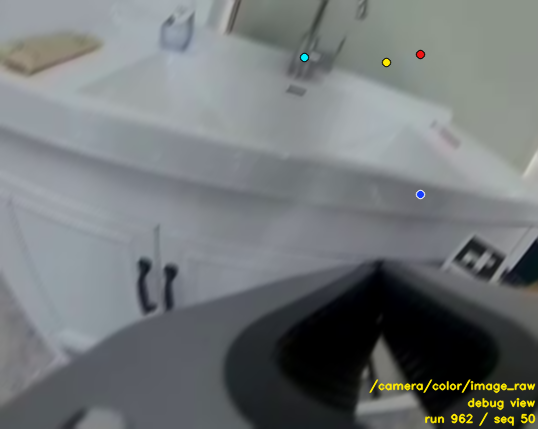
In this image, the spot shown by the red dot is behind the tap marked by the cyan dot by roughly 12.6 cm.
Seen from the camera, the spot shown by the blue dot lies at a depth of 27.6 cm.
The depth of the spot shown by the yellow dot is 70.5 cm.
